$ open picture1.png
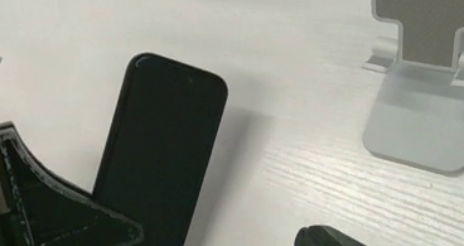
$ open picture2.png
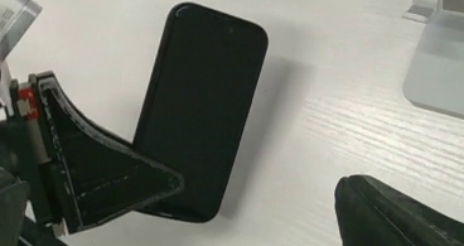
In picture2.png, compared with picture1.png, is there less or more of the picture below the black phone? more
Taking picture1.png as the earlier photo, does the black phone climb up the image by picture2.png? yes
